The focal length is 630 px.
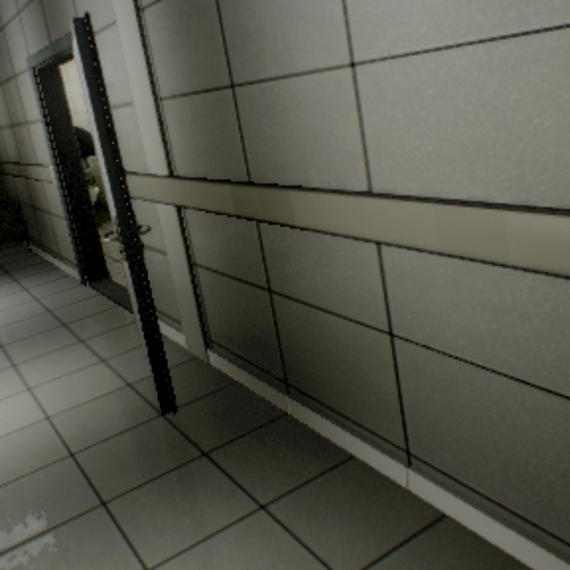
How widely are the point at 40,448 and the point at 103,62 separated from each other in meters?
2.41

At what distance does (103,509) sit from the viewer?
2722 millimetres

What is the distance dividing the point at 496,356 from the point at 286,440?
129 cm

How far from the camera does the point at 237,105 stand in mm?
2751

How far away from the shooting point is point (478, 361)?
6.83 feet

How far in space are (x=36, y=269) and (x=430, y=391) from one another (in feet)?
18.9

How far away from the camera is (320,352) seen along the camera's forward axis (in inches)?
112

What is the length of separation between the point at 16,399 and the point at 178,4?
254 centimetres

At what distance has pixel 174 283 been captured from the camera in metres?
3.99

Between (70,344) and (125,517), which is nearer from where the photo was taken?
(125,517)

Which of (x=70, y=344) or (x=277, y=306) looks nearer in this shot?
(x=277, y=306)

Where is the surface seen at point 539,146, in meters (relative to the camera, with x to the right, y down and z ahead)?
(0.64, -0.36, 1.64)

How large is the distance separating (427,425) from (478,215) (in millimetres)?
904

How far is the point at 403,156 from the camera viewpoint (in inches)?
80.2

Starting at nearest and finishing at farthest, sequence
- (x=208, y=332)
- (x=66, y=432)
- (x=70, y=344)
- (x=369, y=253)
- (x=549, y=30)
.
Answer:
(x=549, y=30), (x=369, y=253), (x=66, y=432), (x=208, y=332), (x=70, y=344)

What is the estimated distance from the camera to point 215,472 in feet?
9.40

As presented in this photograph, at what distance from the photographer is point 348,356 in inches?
105

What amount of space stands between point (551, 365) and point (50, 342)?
12.5ft

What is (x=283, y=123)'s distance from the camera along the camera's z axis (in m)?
2.51

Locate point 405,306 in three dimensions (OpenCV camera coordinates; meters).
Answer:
(0.41, 0.06, 2.28)

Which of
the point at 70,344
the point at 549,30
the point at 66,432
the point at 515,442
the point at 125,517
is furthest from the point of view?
the point at 70,344

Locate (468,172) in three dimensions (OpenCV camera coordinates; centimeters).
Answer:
(52, -33, 185)

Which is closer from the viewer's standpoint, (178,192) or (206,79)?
(206,79)
